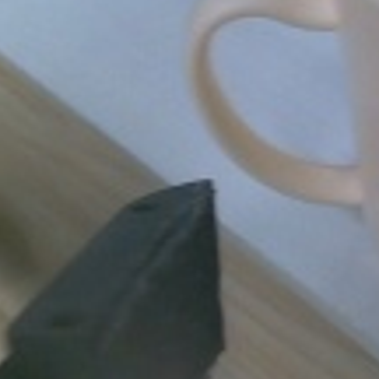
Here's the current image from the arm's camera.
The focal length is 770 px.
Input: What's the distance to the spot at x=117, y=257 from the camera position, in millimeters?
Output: The spot at x=117, y=257 sits about 83 mm away.
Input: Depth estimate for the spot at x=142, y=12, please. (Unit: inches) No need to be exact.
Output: Close to 11 in.
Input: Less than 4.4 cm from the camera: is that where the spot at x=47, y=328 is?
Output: no
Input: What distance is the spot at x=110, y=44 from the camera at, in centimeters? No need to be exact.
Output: About 28 cm from the camera.
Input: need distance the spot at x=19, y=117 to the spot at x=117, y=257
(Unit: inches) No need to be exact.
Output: Best guess: 8 in.
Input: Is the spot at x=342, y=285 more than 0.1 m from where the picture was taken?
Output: yes
